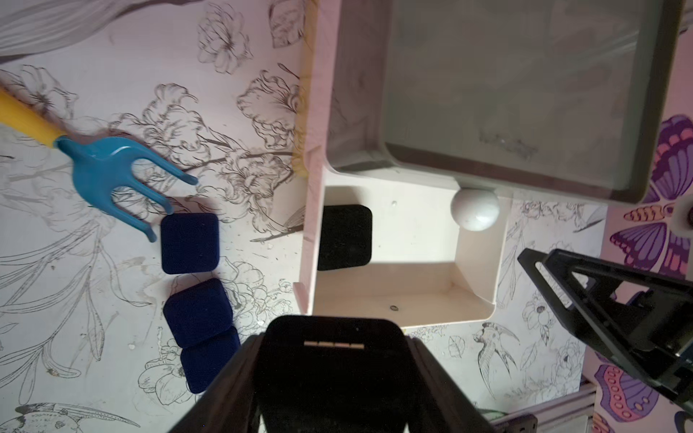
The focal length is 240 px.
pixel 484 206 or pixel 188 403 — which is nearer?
pixel 484 206

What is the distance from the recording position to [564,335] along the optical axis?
1.678 feet

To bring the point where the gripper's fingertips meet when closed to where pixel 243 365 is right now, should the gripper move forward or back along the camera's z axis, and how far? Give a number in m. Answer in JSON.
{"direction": "back", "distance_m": 0.022}

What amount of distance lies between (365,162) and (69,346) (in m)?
0.353

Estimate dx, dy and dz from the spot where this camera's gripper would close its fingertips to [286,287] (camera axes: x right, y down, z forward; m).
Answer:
(-0.064, 0.040, 0.218)

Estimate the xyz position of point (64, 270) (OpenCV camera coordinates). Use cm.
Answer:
(-26.9, 5.4, 24.1)

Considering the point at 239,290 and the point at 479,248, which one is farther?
the point at 239,290

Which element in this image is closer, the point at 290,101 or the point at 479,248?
the point at 479,248

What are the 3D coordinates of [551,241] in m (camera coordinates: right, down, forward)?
(0.416, 0.053, 0.467)

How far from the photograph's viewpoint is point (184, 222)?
0.251 meters

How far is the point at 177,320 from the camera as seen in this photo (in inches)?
10.07

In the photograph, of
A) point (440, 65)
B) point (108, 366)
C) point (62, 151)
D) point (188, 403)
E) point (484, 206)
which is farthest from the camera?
point (188, 403)

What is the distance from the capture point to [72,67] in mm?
226

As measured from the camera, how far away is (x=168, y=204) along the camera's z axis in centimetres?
25.6

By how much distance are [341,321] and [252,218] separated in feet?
0.767

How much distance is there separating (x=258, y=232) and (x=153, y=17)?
9.03 inches

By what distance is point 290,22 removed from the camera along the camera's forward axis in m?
0.281

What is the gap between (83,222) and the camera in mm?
241

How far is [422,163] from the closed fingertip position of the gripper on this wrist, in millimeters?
80

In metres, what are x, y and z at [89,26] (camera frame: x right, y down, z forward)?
(-0.230, -0.163, 0.227)

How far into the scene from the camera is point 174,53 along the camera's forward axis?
25.0 cm

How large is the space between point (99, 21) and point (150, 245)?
20.7cm

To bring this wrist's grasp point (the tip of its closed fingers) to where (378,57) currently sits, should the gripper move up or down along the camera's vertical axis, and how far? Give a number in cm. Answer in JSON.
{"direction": "up", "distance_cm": 10.8}

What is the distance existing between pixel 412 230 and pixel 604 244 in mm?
564

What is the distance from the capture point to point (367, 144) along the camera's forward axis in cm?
10.0

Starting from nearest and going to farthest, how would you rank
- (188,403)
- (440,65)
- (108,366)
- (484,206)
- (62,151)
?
(440,65), (484,206), (62,151), (108,366), (188,403)

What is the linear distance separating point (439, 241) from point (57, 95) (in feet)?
1.327
